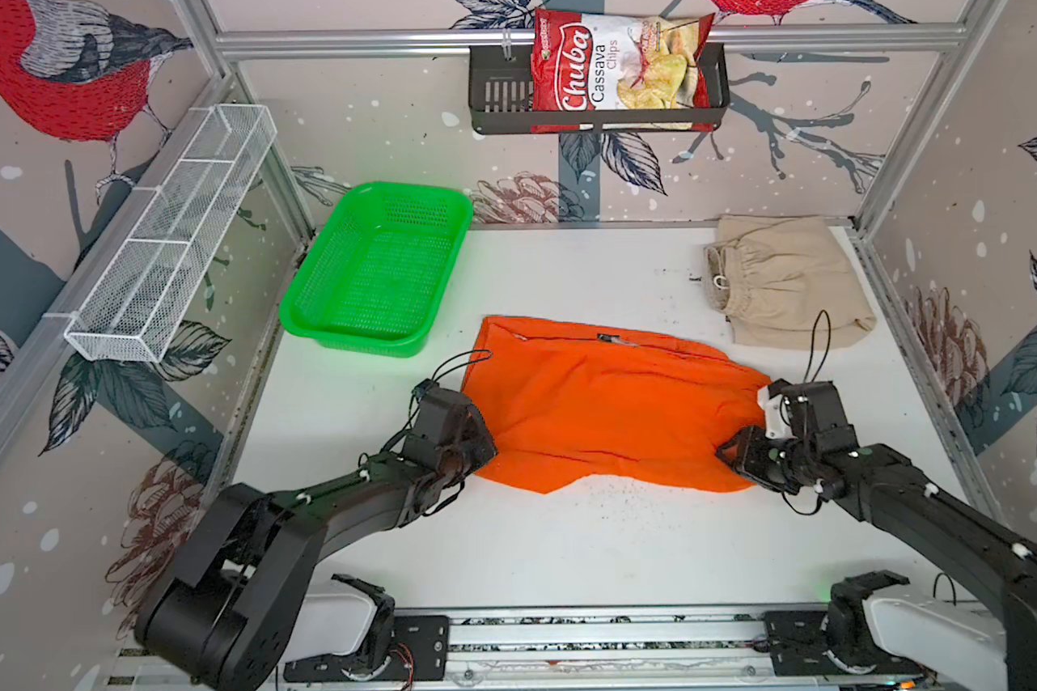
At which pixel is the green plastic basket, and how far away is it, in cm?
(378, 278), 115.0 cm
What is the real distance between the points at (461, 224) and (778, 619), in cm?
79.7
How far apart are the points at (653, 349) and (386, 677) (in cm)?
60.0
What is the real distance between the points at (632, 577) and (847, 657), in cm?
26.6
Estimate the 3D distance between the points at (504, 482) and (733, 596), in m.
0.356
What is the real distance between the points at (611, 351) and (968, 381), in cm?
58.9
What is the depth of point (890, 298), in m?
1.172
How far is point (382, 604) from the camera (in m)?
0.653
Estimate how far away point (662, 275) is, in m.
1.153
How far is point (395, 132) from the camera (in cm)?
111.8
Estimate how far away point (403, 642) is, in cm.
74.6
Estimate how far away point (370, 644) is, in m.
0.655
